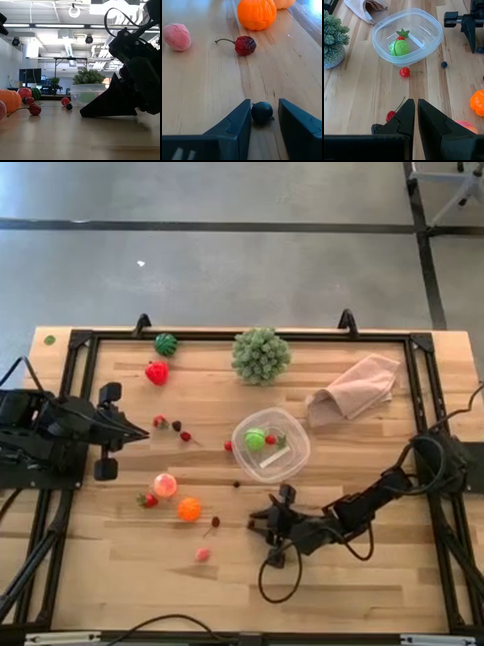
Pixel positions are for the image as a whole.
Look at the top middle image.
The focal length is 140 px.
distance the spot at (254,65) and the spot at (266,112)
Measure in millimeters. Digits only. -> 65
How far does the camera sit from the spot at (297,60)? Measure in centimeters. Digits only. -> 15.1
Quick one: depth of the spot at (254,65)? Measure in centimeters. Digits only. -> 15.0
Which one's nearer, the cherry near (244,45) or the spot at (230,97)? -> spot at (230,97)
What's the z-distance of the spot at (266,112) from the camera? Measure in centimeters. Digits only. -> 9.8
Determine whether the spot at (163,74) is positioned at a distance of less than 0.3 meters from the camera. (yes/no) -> yes
